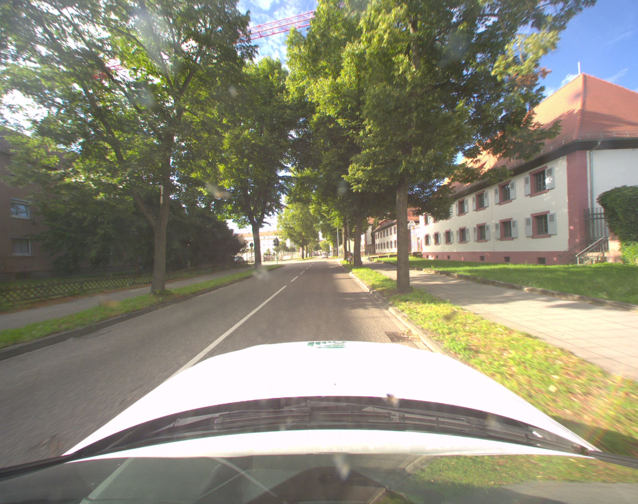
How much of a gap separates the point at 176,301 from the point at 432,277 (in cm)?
1081

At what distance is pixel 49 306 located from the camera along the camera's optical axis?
302 inches

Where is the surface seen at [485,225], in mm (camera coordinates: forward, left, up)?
(22429, -15204, 2340)

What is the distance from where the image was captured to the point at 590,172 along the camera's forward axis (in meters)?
14.0

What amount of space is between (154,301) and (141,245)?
1236cm

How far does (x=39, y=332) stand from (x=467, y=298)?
32.1 feet

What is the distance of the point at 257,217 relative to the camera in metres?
24.0

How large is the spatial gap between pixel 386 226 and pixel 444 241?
90.4ft

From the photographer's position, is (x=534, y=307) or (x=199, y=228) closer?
(x=534, y=307)

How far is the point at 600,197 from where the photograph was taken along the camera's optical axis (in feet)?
40.6

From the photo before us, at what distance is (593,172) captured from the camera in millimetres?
13905

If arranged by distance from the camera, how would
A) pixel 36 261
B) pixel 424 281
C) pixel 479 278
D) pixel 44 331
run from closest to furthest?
pixel 44 331 < pixel 479 278 < pixel 424 281 < pixel 36 261

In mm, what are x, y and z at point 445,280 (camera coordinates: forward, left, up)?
(10247, -5252, -1260)

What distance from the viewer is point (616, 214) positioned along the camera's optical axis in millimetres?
11931

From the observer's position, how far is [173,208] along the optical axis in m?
18.2

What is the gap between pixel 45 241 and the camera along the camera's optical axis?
51.8ft

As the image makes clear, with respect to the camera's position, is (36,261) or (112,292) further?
(36,261)

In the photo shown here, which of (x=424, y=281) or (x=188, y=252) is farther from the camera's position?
(x=188, y=252)

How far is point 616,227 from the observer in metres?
12.0

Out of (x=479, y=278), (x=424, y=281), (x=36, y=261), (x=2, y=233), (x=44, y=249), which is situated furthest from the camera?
(x=36, y=261)

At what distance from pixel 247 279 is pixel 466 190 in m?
22.8

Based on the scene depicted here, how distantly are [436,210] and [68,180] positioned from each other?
17.3 meters

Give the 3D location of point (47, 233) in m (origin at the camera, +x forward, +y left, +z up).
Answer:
(16.78, 19.42, 1.19)
